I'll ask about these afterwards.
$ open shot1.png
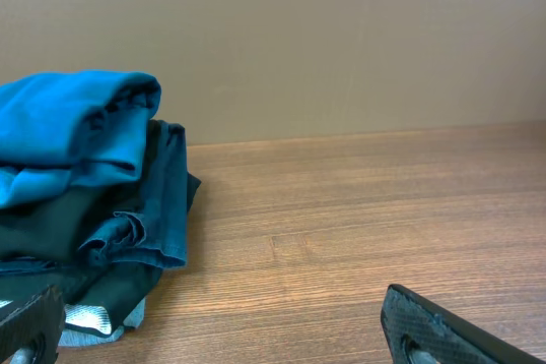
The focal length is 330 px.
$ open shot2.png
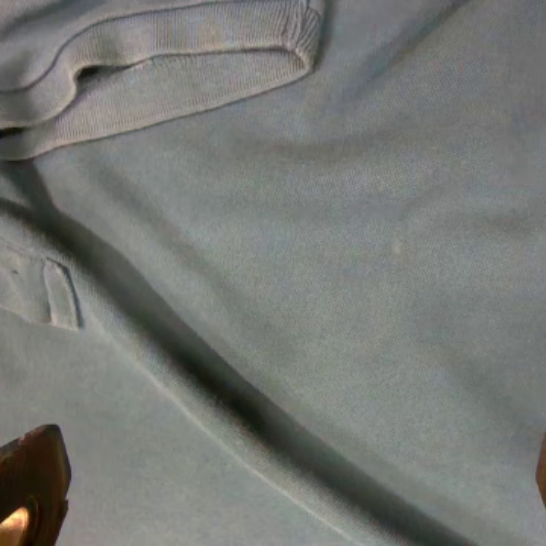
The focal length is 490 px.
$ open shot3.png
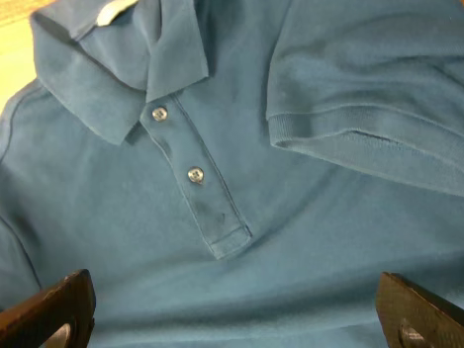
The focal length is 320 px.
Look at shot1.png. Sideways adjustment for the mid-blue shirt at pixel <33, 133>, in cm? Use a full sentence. I need to move sideways to line up with the mid-blue shirt at pixel <33, 133>, and the move is 16.3 centimetres to the left.
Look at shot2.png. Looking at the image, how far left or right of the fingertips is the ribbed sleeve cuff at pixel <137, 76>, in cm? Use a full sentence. I need to move sideways to line up with the ribbed sleeve cuff at pixel <137, 76>, and the move is 8.0 centimetres to the left.
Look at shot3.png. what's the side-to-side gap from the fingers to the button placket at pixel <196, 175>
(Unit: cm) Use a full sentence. Taken left-right from the claw, the button placket at pixel <196, 175> is located 3.9 centimetres to the left.
